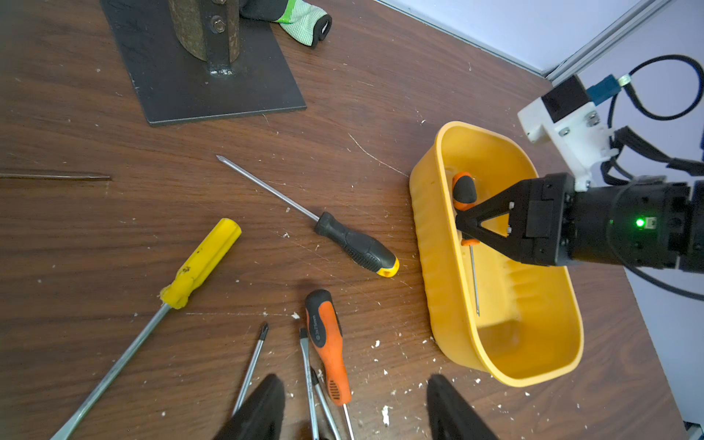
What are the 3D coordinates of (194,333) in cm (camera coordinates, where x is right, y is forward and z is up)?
(-11.3, 17.8, -6.4)

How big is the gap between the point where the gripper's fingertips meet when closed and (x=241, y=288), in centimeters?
13.6

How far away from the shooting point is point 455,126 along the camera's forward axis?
26.1 centimetres

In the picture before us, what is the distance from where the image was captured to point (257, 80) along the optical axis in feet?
0.826

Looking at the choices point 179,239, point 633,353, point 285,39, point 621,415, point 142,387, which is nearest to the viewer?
point 142,387

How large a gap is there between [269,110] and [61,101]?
149 millimetres

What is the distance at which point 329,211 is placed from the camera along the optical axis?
0.817ft

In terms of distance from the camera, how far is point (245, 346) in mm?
188

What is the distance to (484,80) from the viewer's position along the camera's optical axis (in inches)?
17.93

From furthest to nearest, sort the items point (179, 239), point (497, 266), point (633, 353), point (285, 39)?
point (633, 353)
point (497, 266)
point (285, 39)
point (179, 239)

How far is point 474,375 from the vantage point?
26.4cm

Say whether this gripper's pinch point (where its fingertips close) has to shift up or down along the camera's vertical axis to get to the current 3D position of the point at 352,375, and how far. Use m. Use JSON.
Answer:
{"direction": "down", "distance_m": 0.061}

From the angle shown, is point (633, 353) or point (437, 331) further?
point (633, 353)

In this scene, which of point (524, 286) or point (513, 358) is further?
point (524, 286)

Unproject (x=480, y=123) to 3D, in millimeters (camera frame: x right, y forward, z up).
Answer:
(213, 410, 177)

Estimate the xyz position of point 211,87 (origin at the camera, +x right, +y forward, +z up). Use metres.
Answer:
(-0.132, 0.229, 0.131)

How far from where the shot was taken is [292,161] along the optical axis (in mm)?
248

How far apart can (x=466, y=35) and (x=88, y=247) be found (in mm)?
639

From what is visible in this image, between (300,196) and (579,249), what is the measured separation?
230 millimetres

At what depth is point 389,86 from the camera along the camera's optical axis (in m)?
0.341

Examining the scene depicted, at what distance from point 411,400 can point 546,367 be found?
131mm

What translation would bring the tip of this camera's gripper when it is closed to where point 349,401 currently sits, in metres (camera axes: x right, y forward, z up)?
(-0.002, 0.099, -0.070)

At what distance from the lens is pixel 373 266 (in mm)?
234

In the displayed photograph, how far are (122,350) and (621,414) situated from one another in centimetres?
60.1

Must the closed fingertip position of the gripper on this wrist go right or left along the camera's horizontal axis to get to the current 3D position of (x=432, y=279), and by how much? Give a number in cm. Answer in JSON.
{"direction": "right", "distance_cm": 8.0}

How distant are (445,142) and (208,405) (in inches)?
12.51

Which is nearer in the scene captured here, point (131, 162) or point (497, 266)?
point (131, 162)
